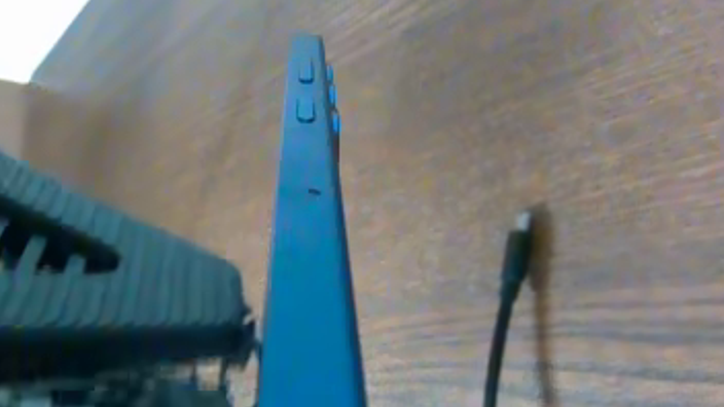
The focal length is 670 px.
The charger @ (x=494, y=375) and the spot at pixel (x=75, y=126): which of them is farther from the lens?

The spot at pixel (x=75, y=126)

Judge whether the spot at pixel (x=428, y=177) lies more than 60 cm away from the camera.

No

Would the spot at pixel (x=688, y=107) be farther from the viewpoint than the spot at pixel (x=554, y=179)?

No

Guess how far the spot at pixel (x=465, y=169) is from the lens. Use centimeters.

Around 27.8 cm

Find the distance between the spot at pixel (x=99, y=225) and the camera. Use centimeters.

Around 7.6 cm

